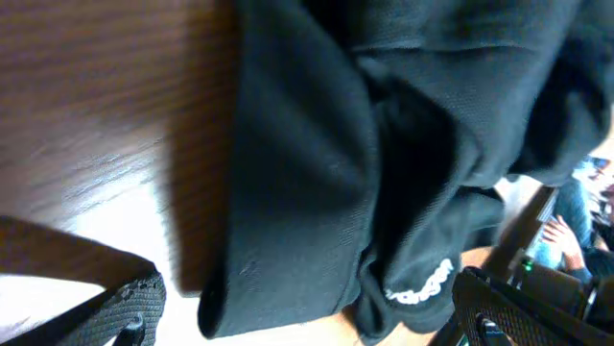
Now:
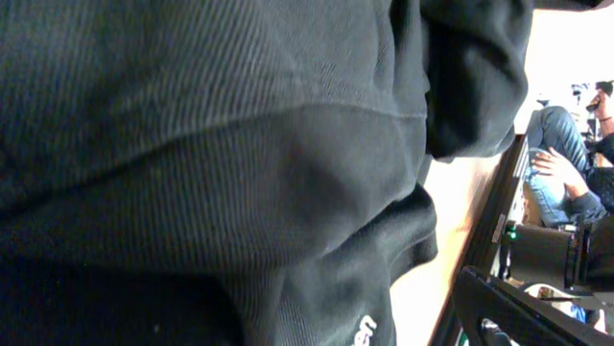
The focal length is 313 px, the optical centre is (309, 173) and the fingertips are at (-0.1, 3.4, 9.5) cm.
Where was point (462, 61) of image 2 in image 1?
[565, 101]
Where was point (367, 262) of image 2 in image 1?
[461, 221]
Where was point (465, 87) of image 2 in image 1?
[557, 121]
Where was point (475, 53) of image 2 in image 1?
[578, 97]
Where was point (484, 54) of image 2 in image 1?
[585, 100]
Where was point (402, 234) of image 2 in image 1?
[481, 213]
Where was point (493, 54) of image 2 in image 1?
[594, 101]
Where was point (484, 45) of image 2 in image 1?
[590, 92]
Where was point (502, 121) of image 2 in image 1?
[577, 157]
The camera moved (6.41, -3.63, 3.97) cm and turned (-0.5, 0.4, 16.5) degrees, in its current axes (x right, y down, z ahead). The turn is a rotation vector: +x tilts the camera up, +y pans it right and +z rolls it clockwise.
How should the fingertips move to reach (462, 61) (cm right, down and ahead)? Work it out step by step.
In image 1: (565, 101)
Lens distortion: small
Corrected for the turn = (565, 101) rotated by (0.5, -0.4, -16.5) degrees = (531, 29)
Disparity in x = 531 - 462 = 69 px
Pixels from centre = 531 - 309 = 222 px
Depth = (focal length * move right - pixels from centre * move ahead) / disparity = (313 * 6.41 - 222 * 3.97) / 69 = (2006.33 - 881.34) / 69 = 1124.99 / 69 = 16.3 cm
Right of the camera ~ 8.1 cm
Down from the camera ~ -6.0 cm
Offset = (right, down, depth) - fingertips = (8.1, -6.0, 16.3) - (-0.1, 3.4, 9.5) = (8.2, -9.4, 6.8) cm
Is that point where the fingertips would close? no
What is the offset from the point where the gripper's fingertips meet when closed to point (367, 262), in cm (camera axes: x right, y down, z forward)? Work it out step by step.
In image 1: (461, 221)
Lens distortion: small
Corrected for the turn = (461, 221) rotated by (0.5, -0.4, -16.5) degrees = (465, 173)
Disparity in x = 465 - 367 = 98 px
Pixels from centre = 465 - 309 = 156 px
Depth = (focal length * move right - pixels from centre * move ahead) / disparity = (313 * 6.41 - 156 * 3.97) / 98 = (2006.33 - 619.32) / 98 = 1387.01 / 98 = 14.2 cm
Right of the camera = (x - centre x) * depth / focal length = (367 - 309) * 14.2 / 313 = 2.6 cm
Down from the camera = (y - centre y) * depth / focal length = (262 - 173) * 14.2 / 313 = 4.0 cm
Offset = (right, down, depth) - fingertips = (2.6, 4.0, 14.2) - (-0.1, 3.4, 9.5) = (2.7, 0.6, 4.7) cm
Is that point where the fingertips would close? no
